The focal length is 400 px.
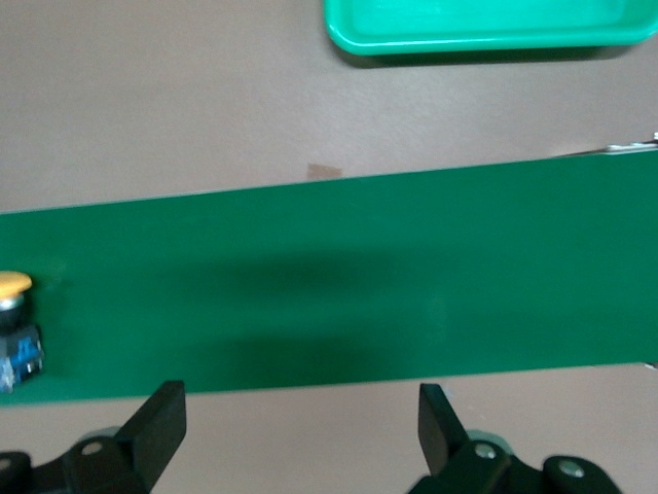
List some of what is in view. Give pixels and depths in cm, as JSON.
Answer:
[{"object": "green tray", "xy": [483, 26], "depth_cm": 31.3}]

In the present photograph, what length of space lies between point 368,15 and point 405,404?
0.337 meters

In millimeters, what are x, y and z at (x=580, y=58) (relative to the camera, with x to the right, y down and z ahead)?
(199, -152, 315)

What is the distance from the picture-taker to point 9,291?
0.272m

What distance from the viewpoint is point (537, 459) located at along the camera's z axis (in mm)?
373

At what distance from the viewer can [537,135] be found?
326mm

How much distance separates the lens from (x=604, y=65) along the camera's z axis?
315 millimetres

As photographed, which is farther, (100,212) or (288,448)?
(288,448)

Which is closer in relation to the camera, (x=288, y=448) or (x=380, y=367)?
(x=380, y=367)

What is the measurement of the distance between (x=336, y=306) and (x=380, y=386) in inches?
5.05

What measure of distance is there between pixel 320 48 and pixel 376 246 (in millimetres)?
172

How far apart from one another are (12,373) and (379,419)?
29.4 centimetres

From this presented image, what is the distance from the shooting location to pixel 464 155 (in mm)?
331

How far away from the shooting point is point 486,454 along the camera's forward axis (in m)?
0.102

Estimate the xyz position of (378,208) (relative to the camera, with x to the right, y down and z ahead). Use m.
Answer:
(0.032, -0.027, 0.269)

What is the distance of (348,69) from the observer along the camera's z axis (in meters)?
0.323

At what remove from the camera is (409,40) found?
0.973 ft
